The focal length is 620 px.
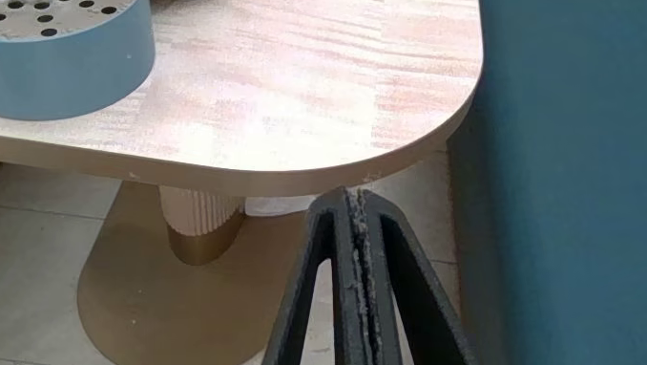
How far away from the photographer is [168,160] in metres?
0.32

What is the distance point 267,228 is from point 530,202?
22.67 inches

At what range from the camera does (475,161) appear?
922mm

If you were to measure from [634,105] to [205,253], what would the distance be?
2.399ft

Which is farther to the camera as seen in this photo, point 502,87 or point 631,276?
point 502,87

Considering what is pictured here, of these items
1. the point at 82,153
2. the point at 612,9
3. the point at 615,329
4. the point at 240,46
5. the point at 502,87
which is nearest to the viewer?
the point at 82,153

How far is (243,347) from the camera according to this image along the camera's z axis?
1021 mm

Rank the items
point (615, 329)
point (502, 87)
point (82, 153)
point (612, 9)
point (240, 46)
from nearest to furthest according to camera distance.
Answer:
point (82, 153), point (240, 46), point (615, 329), point (502, 87), point (612, 9)

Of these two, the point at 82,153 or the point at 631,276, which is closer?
the point at 82,153

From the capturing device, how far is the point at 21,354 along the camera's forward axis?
3.198 ft

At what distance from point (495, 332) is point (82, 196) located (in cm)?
87.0

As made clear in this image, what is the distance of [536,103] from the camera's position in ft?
2.90

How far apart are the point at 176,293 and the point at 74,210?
0.29m

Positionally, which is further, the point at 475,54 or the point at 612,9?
the point at 612,9

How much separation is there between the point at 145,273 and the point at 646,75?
887mm

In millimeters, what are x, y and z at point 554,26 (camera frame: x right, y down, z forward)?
(371, -249, 1029)

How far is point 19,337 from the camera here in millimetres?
996

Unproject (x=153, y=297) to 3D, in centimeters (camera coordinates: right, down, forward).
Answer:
(-30.7, 20.6, 107.0)

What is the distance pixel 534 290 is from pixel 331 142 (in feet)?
1.39

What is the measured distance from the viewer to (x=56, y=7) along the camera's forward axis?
0.33 meters

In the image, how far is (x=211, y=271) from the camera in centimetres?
111.9

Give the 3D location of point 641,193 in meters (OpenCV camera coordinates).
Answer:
(0.390, 0.015, 0.771)

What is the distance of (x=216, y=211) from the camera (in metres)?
1.06
